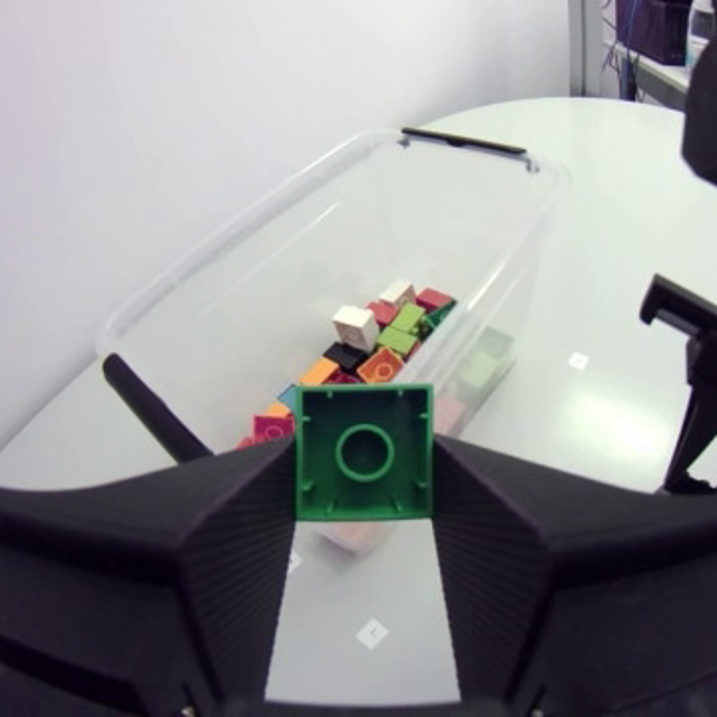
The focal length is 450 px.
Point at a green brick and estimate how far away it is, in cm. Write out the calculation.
Pixel: (367, 457)
Endpoints: (359, 385), (359, 520)
Size in the image = 520 - 385 = 135 px
True size ~ 3.2 cm
Distance = focal length * true size / size in the image = 450 * 3.2 / 135 = 10.7 cm
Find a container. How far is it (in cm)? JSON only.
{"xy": [243, 238], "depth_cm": 29.6}
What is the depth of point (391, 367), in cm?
35.2
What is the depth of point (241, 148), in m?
0.568
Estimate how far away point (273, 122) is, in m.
0.585
